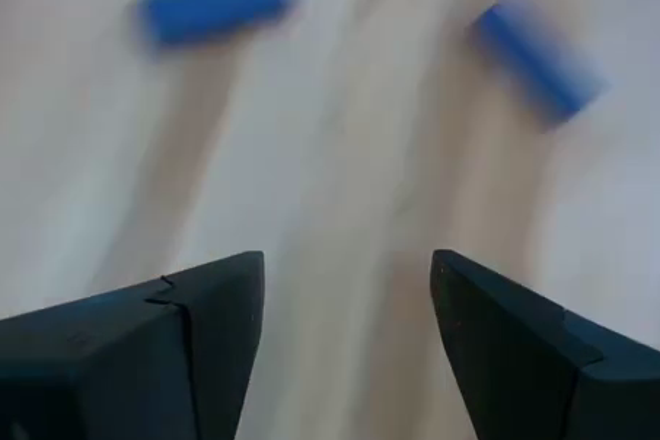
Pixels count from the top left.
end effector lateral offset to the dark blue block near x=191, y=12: left 2.5 in
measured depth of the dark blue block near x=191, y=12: 8.7 in
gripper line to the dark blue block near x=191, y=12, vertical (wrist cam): up 2.3 in
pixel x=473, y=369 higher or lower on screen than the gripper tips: lower
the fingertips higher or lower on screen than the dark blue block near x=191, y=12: lower
